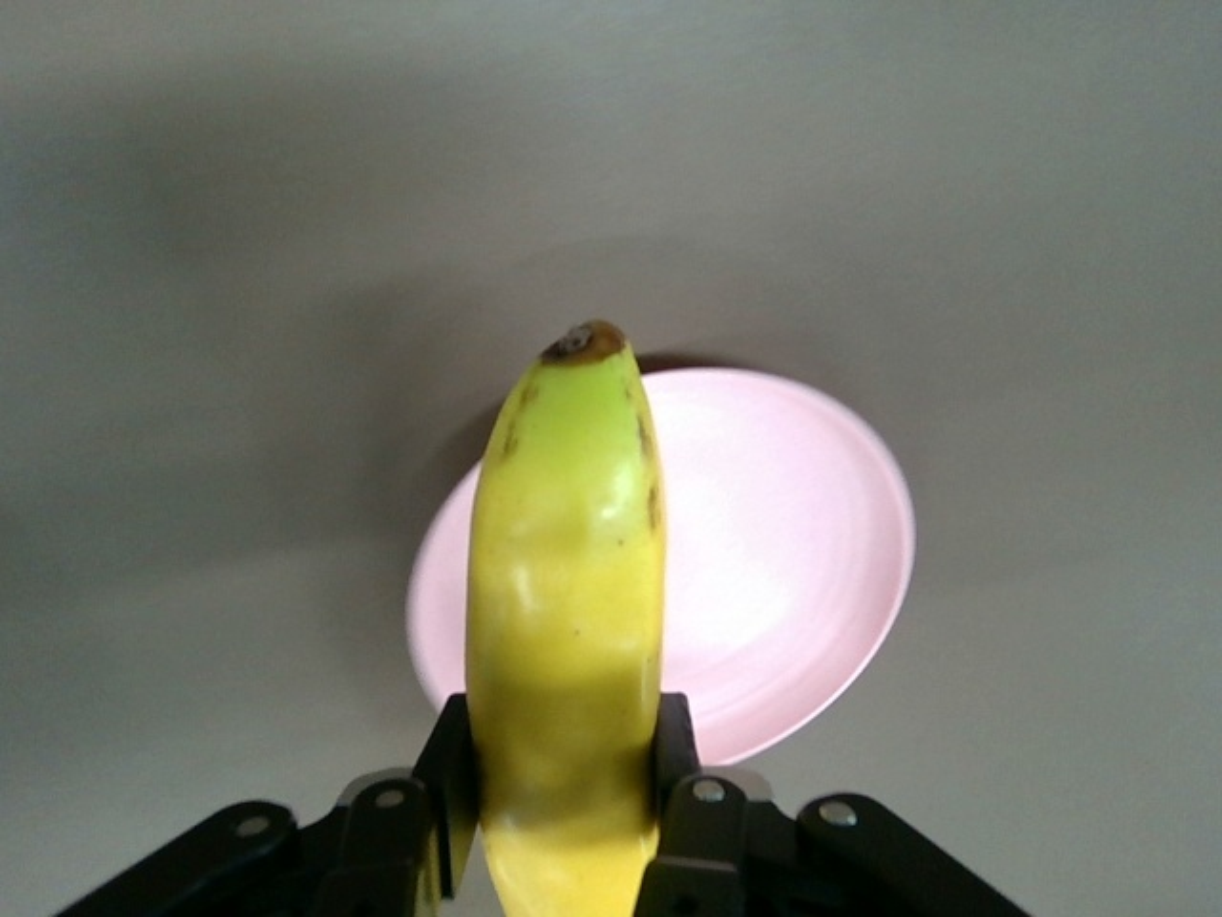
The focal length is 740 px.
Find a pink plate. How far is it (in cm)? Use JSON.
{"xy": [787, 495], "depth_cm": 29.8}
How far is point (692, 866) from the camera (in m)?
0.092
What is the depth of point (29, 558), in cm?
25.7
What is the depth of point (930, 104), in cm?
24.3
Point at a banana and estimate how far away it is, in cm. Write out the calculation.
Position in the image: (566, 564)
Endpoints: (466, 616), (661, 622)
Span in pixels = sqrt((661 - 466)^2 + (622 - 616)^2) = 195 px
Real span: about 3.6 cm
Depth = focal length * real span / span in pixels = 740 * 3.6 / 195 = 13.7 cm
